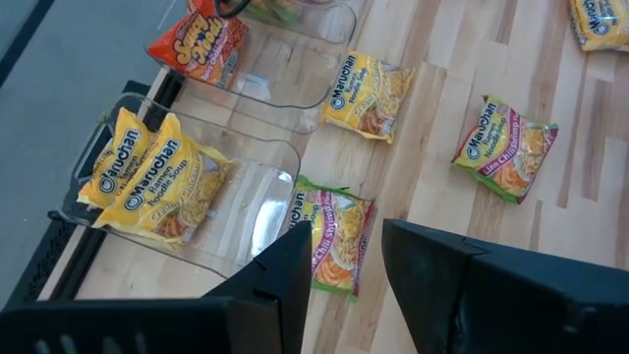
[request] Estimate how far from the lens point x=173, y=62 is. (in metres) Just the number.
[reply] 0.432
[request] So how far is point x=595, y=144 from point x=187, y=89, in metres? Just the number.
[reply] 0.657
[request] How far would I have to move to get from point x=457, y=171 to point x=133, y=129 in a straight line, in metres? Just the number.
[reply] 0.453
[request] Tell me the distance from the camera to point x=133, y=129. (in metres) Just the number.
[reply] 0.391
[request] How far does the camera sit from point x=69, y=148, in metres? Just the number.
[reply] 1.346
[request] Now find how far point x=69, y=148 is from point x=600, y=205. (in metres) Just the number.
[reply] 1.732
[request] Guess how far point x=595, y=144 is from the lens. (in metres) Just the number.
[reply] 0.497
[request] depth of point x=187, y=89
(in metres) Just the number.
[reply] 0.515
